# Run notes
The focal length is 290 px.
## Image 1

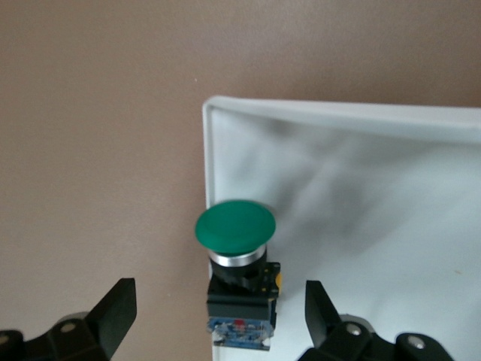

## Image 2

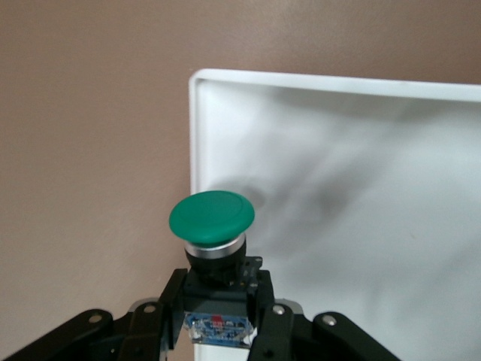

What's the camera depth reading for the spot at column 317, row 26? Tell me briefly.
The spot at column 317, row 26 sits about 20.3 centimetres away.
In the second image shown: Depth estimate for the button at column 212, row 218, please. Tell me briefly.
Close to 12.6 centimetres.
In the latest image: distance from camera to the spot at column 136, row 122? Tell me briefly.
Roughly 24.6 centimetres.
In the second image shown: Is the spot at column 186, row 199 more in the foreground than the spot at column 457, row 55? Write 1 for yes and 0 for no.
1
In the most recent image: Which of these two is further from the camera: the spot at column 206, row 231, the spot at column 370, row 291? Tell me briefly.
The spot at column 370, row 291.
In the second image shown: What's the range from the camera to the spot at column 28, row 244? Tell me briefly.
Its depth is about 31.2 centimetres.
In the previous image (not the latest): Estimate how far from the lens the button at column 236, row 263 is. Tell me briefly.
It's roughly 13.5 centimetres from the lens.
